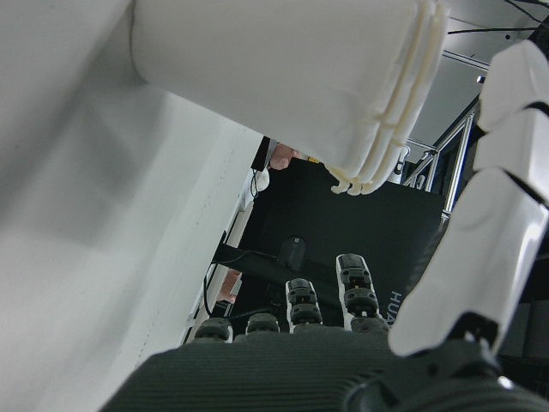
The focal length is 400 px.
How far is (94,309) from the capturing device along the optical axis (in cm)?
22.9

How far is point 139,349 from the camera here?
1.119 ft

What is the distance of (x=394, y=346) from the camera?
0.077 meters

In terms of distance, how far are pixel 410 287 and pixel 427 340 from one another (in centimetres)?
1.0

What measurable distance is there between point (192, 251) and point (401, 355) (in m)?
0.347

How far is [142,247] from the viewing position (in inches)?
10.62

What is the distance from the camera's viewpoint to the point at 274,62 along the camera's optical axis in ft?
0.512

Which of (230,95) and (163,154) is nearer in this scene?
(230,95)

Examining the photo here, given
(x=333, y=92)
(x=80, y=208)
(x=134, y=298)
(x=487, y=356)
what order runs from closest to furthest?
(x=487, y=356) < (x=333, y=92) < (x=80, y=208) < (x=134, y=298)

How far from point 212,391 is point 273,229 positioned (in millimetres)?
703

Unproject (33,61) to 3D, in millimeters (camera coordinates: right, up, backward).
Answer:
(-76, 47, -125)

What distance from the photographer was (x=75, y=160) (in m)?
0.164

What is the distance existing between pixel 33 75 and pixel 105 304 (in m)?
0.156

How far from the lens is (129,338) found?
308mm

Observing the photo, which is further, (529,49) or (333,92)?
(333,92)

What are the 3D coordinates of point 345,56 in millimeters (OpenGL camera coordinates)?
(26, 57, -148)

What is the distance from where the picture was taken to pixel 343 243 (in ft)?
2.438

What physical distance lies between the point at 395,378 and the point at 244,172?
464 mm

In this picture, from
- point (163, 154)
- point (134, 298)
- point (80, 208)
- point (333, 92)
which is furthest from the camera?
point (134, 298)

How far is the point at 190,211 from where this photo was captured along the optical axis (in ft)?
1.153

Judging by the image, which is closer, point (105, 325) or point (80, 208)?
point (80, 208)

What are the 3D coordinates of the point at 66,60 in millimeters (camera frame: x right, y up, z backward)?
(-73, 52, -139)

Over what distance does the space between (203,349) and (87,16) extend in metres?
0.125
